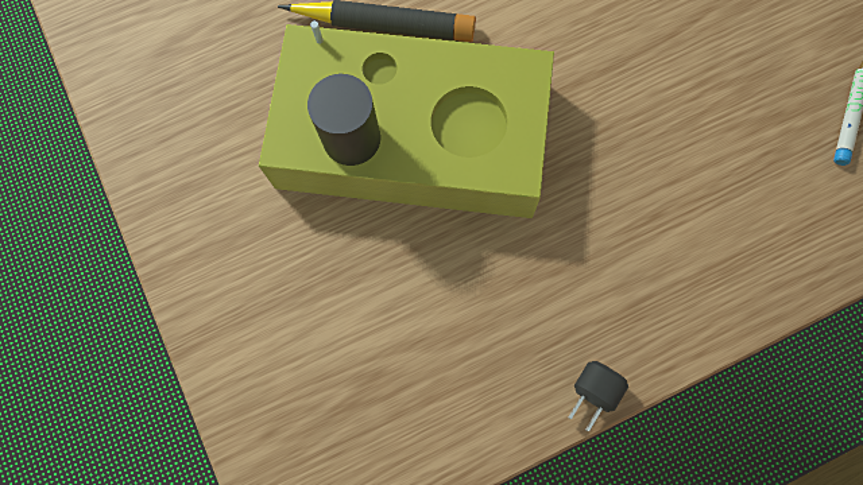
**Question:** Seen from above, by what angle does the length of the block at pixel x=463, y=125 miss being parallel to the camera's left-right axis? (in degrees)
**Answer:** 7

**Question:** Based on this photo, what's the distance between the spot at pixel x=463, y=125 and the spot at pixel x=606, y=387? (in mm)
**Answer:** 188

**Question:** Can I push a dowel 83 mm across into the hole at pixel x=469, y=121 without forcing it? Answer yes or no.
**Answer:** no

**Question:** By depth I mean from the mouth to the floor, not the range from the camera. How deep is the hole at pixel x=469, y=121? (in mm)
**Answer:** 10

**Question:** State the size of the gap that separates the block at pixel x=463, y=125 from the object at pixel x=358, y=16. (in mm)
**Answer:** 23

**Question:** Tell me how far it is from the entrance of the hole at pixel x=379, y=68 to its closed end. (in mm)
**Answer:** 9

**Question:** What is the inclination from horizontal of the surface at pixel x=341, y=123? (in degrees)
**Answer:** 0

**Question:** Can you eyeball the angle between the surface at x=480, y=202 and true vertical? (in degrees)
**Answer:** 0

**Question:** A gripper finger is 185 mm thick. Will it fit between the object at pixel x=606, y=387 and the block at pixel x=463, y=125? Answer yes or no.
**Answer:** no

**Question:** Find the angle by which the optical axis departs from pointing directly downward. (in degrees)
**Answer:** 15

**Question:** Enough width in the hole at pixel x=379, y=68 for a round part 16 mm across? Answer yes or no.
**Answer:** yes

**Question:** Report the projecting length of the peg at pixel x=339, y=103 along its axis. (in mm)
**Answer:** 51

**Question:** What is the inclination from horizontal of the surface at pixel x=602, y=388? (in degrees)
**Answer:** 1

